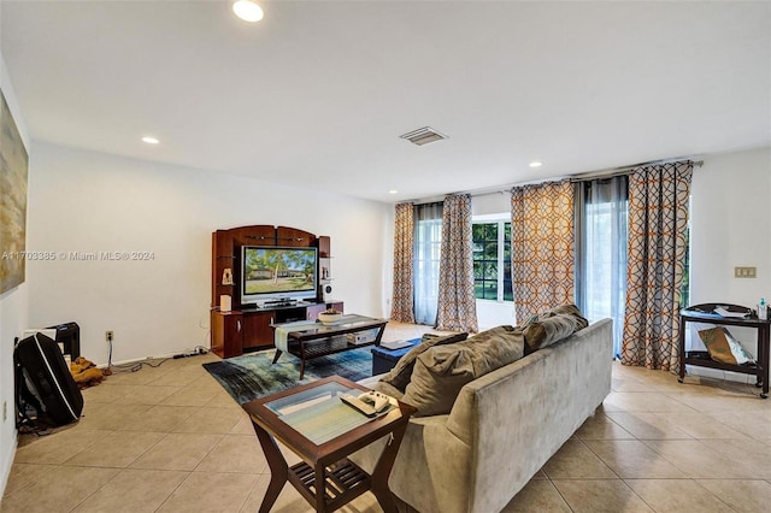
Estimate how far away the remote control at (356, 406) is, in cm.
148.8
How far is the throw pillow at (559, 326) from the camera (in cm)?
190.1
